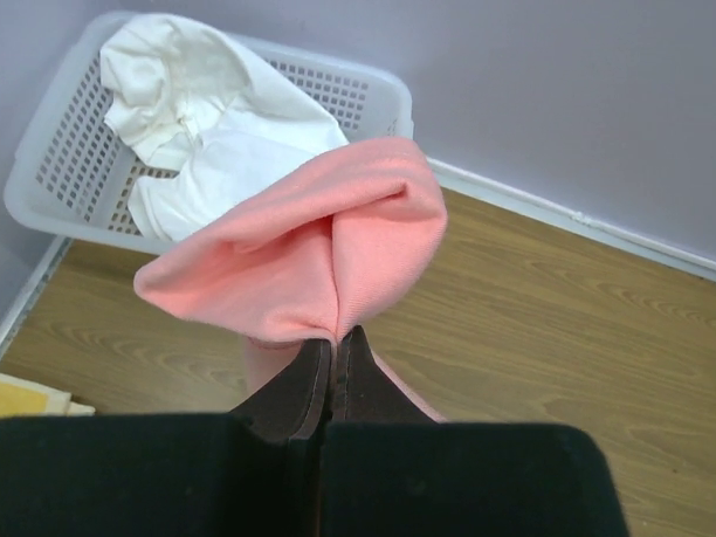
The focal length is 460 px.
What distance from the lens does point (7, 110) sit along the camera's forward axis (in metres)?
0.412

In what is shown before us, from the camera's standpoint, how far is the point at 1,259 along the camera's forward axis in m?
0.451

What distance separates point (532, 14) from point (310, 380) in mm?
438

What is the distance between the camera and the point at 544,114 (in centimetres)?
50.3

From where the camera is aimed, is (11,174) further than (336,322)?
Yes

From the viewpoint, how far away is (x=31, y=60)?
1.384 ft

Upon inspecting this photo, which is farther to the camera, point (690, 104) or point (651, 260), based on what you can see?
point (651, 260)

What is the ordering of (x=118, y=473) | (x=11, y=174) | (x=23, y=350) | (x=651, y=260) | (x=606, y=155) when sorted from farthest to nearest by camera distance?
(x=651, y=260) > (x=606, y=155) > (x=23, y=350) > (x=11, y=174) > (x=118, y=473)

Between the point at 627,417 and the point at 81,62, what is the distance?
703 mm

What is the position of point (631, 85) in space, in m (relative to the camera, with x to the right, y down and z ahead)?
(0.267, -0.178, 0.446)

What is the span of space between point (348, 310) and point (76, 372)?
426mm

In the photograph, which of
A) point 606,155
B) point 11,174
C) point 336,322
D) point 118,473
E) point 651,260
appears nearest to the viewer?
point 118,473

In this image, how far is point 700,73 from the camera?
416mm

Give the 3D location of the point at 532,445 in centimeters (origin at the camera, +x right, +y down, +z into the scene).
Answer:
(1.3, 1.3, 3.2)

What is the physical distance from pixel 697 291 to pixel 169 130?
708mm

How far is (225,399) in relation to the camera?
457 millimetres

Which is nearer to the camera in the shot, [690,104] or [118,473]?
[118,473]

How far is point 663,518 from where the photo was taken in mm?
483

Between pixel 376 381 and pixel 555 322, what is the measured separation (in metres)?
0.516

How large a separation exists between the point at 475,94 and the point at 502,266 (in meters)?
0.206

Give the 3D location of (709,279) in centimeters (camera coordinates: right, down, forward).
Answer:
(48.3, 1.5, 62.0)

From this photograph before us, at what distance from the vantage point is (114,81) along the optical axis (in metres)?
0.482

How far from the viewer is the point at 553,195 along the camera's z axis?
613 millimetres
